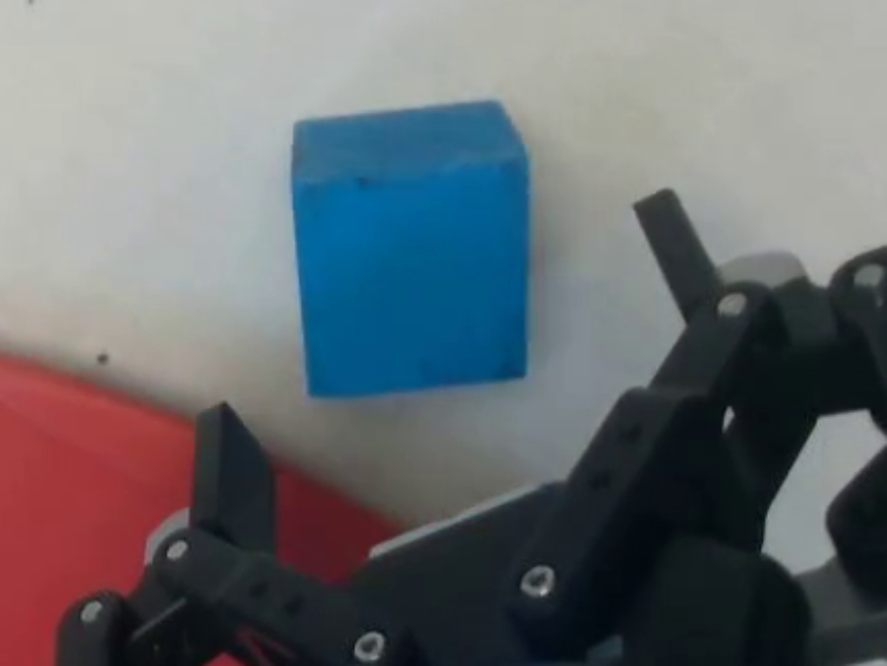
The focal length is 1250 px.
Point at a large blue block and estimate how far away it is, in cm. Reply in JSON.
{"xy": [409, 196], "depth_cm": 25.4}
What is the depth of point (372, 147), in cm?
27.0
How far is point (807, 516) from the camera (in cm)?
34.7
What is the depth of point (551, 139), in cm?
29.8
